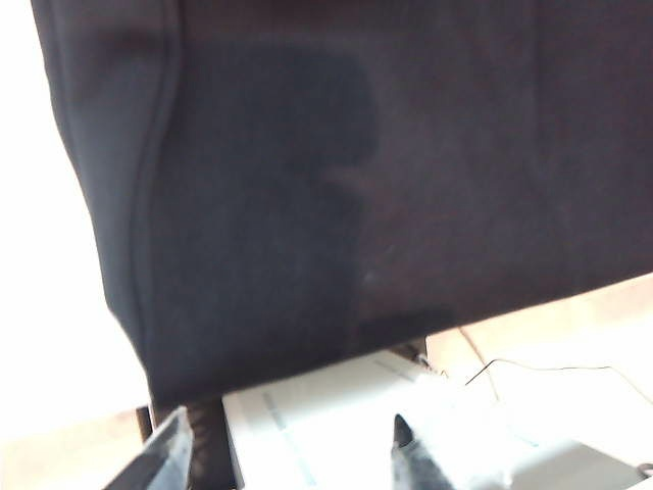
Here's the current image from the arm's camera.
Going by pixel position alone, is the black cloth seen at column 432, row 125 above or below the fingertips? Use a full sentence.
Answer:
The black cloth seen at column 432, row 125 appears above the fingertips in the photo.
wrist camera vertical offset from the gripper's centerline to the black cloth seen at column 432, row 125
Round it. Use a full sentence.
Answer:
To bring the jaws onto the black cloth seen at column 432, row 125 vertically in the wrist view, the gripper should travel 4 cm up.
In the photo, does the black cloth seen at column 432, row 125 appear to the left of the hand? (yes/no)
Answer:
no
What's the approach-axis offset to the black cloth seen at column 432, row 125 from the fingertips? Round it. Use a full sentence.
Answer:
The forward offset of the black cloth seen at column 432, row 125 from the gripper's fingertips along the approach axis is 8 cm.
